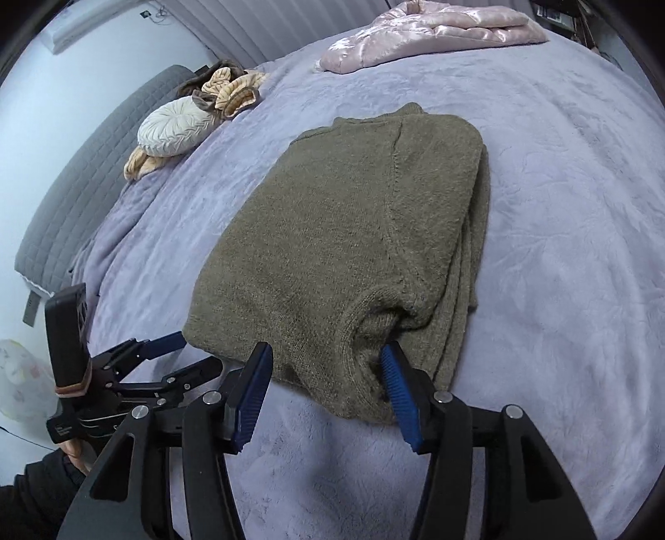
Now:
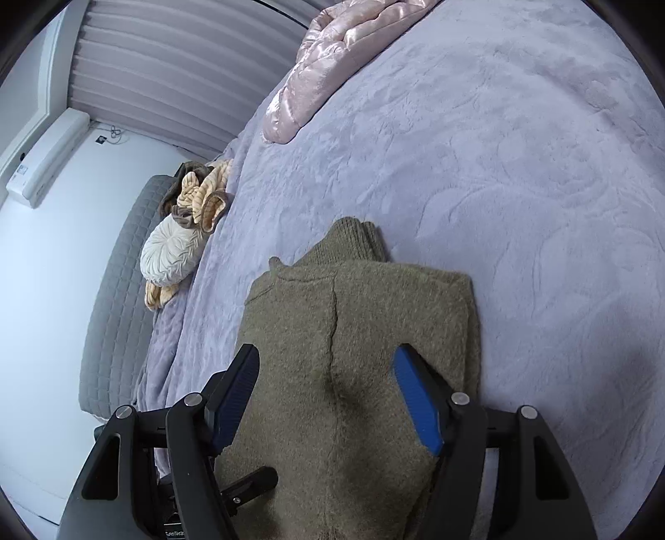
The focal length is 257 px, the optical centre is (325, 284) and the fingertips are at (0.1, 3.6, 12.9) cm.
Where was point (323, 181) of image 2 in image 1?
[391, 95]
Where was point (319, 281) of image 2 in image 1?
[390, 120]
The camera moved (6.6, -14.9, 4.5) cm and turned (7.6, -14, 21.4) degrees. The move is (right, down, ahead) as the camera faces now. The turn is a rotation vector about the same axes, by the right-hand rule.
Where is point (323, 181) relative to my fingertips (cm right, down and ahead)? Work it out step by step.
In image 1: (391, 95)
Lens distortion: too large to triangulate
Depth by eye ≈ 24.7 cm
Right of the camera ≈ -0.2 cm
Down from the camera ≈ -10.5 cm
Offset = (right, down, depth) - fingertips = (-0.2, -10.5, 24.7) - (0.1, 3.6, 12.9) = (-0.3, -14.1, 11.8) cm
Would the fingertips close on that exact spot? no
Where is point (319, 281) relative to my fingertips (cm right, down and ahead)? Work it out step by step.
In image 1: (390, 120)
Lens distortion: too large to triangulate
Depth by eye ≈ 16.4 cm
Right of the camera = (x - centre x) × depth / focal length = (319 - 325) × 16.4 / 257 = -0.4 cm
Down from the camera = (y - centre y) × depth / focal length = (281 - 284) × 16.4 / 257 = -0.2 cm
Offset = (right, down, depth) - fingertips = (-0.4, -0.2, 16.4) - (0.1, 3.6, 12.9) = (-0.5, -3.8, 3.5) cm
Would the fingertips close on that exact spot? no
